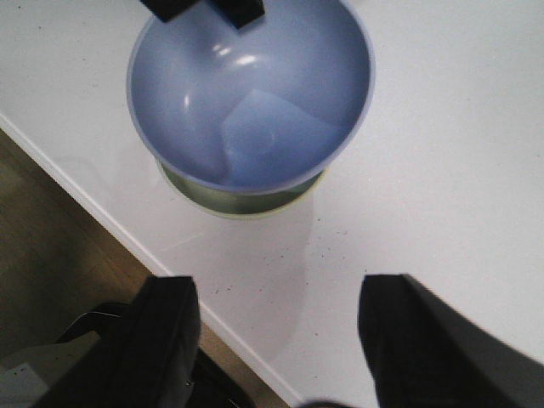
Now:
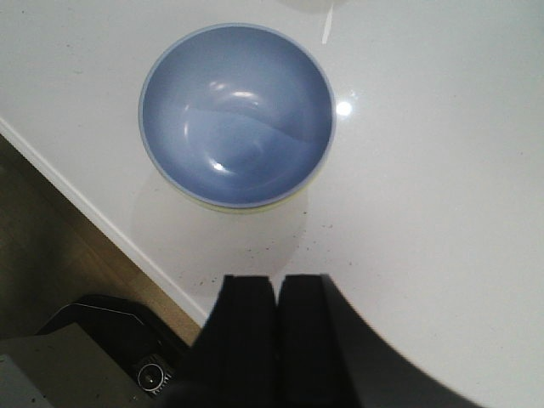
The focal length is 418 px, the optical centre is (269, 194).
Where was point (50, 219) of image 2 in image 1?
[68, 229]
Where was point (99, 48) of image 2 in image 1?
[114, 61]
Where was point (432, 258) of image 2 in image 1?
[449, 264]
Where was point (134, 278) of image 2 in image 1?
hidden
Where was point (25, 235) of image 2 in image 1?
[44, 244]
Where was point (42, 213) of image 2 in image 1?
[61, 223]
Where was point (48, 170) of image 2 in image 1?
[65, 181]
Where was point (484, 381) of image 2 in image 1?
hidden
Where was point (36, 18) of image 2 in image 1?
[53, 33]
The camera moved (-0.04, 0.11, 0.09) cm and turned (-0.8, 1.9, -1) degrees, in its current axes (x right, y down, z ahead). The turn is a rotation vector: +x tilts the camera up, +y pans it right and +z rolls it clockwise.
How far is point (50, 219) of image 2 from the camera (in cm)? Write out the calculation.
In image 1: (68, 229)
Lens distortion: small
Corrected for the turn = (68, 229) rotated by (0.8, -1.9, 1) degrees = (50, 220)
Parallax in y = 220 - 219 = 1 px, too small to triangulate
Depth ≈ 103.0 cm
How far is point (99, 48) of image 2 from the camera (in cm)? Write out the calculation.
In image 1: (114, 61)
Lens distortion: small
Corrected for the turn = (114, 61) rotated by (0.8, -1.9, 1) degrees = (100, 50)
Parallax in y = 50 - 48 = 2 px, too small to triangulate
Depth ≈ 38.6 cm
